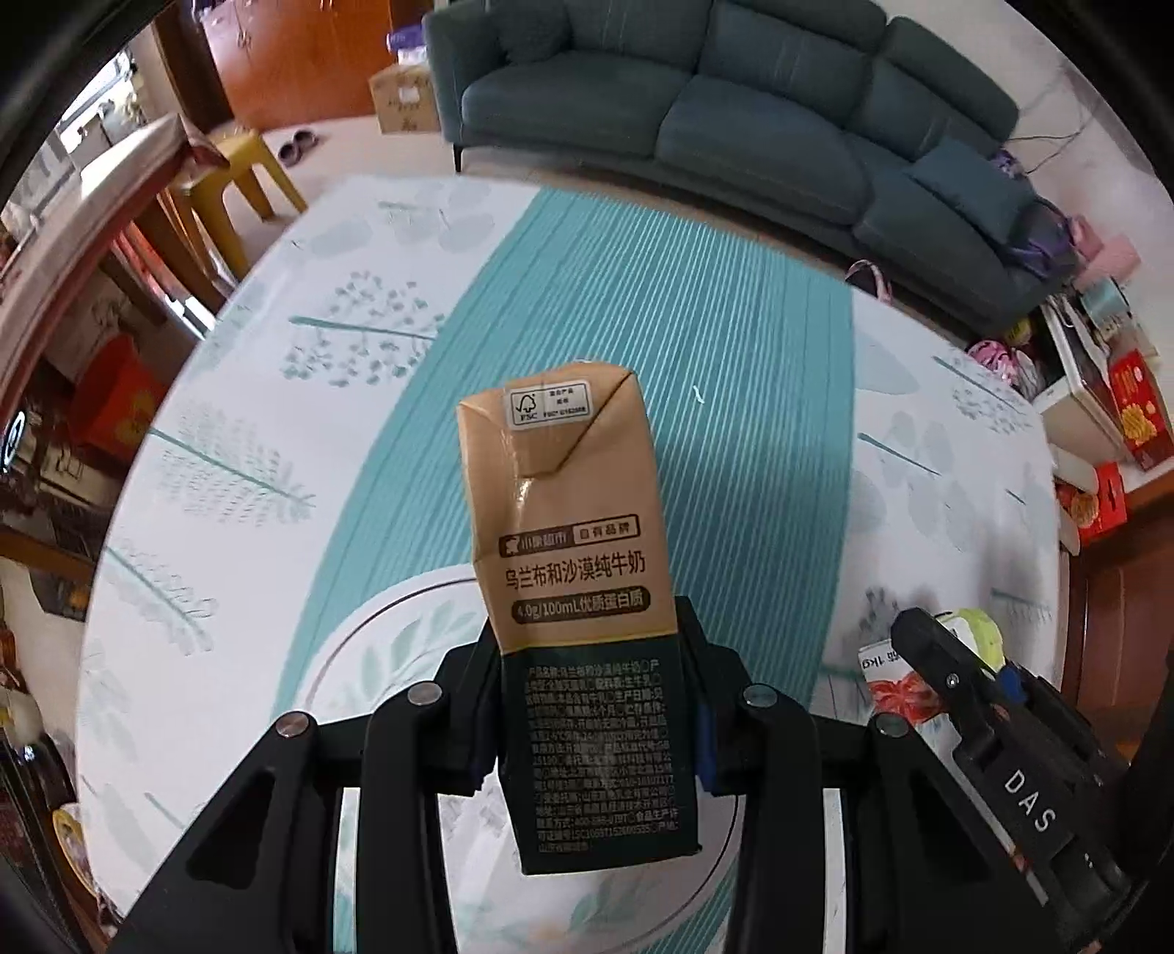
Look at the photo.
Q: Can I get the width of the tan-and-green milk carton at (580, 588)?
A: 3.6 cm
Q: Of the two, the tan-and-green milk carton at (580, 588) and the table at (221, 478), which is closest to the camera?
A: the tan-and-green milk carton
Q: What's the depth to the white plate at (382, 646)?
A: 16.5 cm
